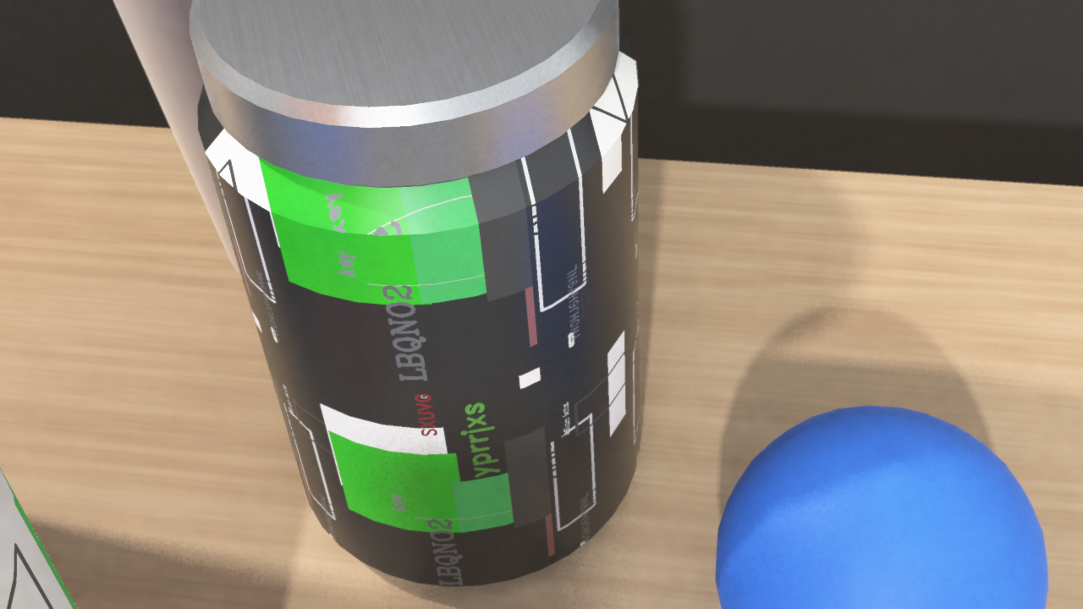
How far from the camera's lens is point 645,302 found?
33.3 centimetres

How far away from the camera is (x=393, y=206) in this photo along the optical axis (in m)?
0.206

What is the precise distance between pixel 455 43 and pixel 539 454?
0.266ft

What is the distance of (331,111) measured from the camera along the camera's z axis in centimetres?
19.6

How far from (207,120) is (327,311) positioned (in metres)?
0.036

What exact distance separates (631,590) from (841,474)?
6.6 cm

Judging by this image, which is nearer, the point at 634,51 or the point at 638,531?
the point at 638,531

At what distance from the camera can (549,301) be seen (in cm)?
22.6

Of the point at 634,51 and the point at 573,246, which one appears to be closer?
the point at 573,246

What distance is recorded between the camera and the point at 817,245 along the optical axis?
34.3 cm

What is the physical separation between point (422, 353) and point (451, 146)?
0.040m

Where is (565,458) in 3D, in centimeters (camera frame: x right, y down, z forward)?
(0.4, 2.8, 25.6)

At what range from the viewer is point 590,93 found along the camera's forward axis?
0.211 metres

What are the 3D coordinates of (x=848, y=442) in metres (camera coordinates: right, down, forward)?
(0.051, 0.023, 0.233)

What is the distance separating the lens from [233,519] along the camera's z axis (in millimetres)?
296

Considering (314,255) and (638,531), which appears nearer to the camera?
(314,255)

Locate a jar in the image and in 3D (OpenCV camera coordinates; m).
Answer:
(437, 264), at (-0.016, -0.006, 0.211)

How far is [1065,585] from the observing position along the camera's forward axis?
27.5 cm
